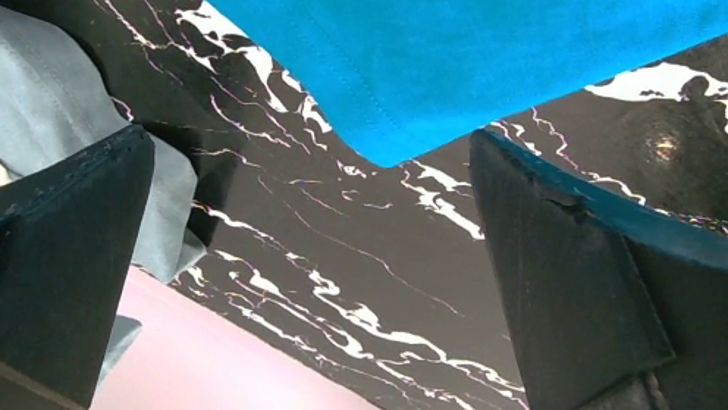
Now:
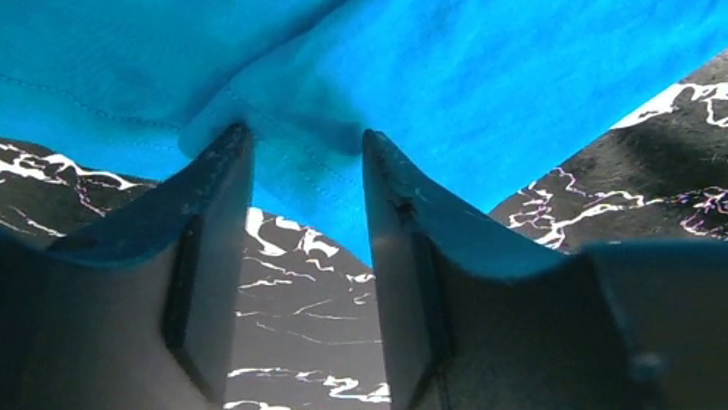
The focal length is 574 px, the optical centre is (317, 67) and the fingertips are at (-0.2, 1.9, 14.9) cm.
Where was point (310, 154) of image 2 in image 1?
[299, 4]
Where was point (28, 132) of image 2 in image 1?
out of view
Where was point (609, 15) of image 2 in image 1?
out of view
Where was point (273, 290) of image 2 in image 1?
[275, 148]
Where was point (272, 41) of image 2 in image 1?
out of view
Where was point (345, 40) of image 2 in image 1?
out of view
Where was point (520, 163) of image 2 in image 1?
[493, 87]
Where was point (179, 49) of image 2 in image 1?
out of view
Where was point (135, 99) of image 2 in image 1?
out of view
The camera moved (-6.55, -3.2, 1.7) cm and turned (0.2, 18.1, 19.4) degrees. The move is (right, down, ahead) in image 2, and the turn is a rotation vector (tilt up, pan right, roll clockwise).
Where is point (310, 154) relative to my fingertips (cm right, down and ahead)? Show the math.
Match in image 1: (299, 4)
Lens distortion: small
With the camera's turn undone = (299, 4) rotated by (-0.2, -18.1, -19.4) degrees = (91, 44)
Disparity in x = 91 - 310 = -219 px
Pixels from centre = 91 - 317 = -226 px
Depth = (focal length * move right - pixels from centre * move ahead) / disparity = (574 * (-6.55) - (-226) * 1.7) / (-219) = (-3759.7 - (-384.2)) / (-219) = -3375.5 / (-219) = 15.4 cm
Right of the camera = (x - centre x) * depth / focal length = (310 - 317) * 15.4 / 574 = -0.2 cm
Down from the camera = (y - centre y) * depth / focal length = (154 - 67) * 15.4 / 574 = 2.3 cm
From the fingertips = (right, down, depth) - fingertips = (-0.2, 2.3, 15.4) - (-0.2, 1.9, 14.9) = (0.0, 0.4, 0.5) cm
If I closed now, would that point be between the fingertips? yes
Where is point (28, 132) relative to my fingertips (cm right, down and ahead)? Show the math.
Match in image 1: out of view, so can't triangulate
Depth ~ 14.3 cm
Right of the camera = (x - centre x) * depth / focal length = (28 - 317) * 14.3 / 574 = -7.2 cm
Down from the camera = (y - centre y) * depth / focal length = (132 - 67) * 14.3 / 574 = 1.6 cm
From the fingertips = (right, down, depth) - fingertips = (-7.2, 1.6, 14.3) - (-0.2, 1.9, 14.9) = (-7.0, -0.3, -0.6) cm
If I closed now, would that point be between the fingertips? no
